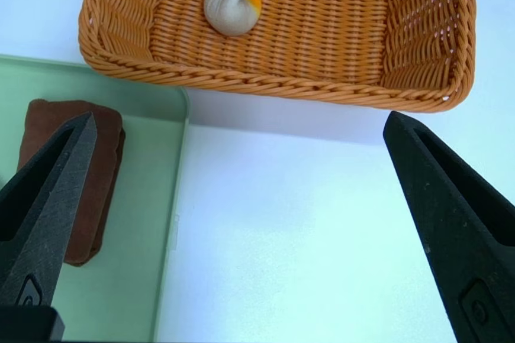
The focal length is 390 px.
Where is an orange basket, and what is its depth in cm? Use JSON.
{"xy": [361, 39], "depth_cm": 36.5}
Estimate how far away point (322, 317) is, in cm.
32.4
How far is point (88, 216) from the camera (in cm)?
30.3
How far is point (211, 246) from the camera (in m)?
0.339
